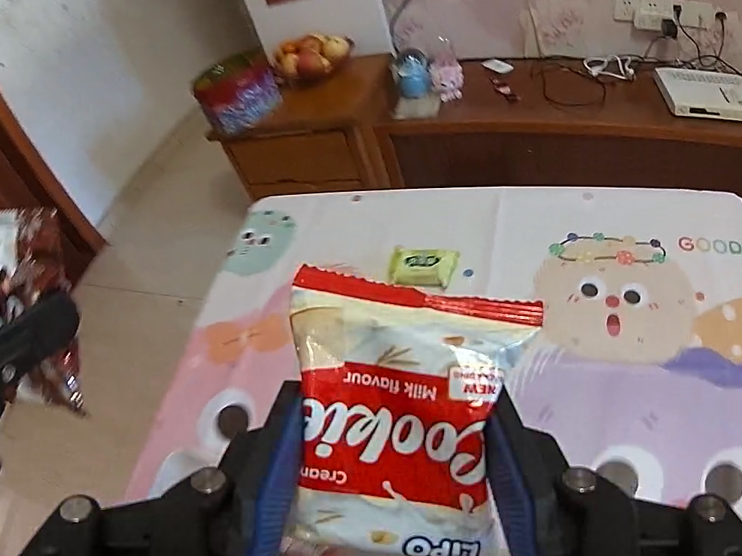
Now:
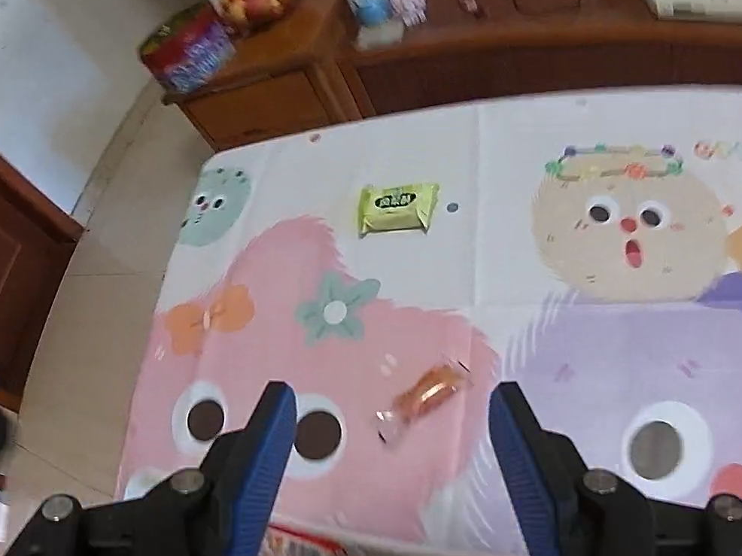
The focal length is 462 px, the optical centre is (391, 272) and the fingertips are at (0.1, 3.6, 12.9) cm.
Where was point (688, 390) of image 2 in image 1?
[648, 437]
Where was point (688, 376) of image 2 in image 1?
[648, 426]
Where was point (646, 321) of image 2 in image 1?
[618, 379]
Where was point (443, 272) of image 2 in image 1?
[454, 323]
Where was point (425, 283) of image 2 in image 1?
[438, 330]
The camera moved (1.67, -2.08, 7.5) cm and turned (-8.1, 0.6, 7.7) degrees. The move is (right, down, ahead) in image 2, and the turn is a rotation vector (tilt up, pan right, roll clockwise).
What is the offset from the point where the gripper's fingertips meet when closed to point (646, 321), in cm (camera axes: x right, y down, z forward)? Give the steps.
Match in image 1: (618, 379)
Lens distortion: too large to triangulate
Depth by eye ≈ 29.7 cm
Right of the camera ≈ 18.5 cm
Down from the camera ≈ 3.6 cm
From the fingertips = (right, down, depth) − fingertips = (18.5, 3.6, 29.7) − (0.1, 3.6, 12.9) = (18.4, 0.0, 16.8) cm
Would the fingertips close on that exact spot? no
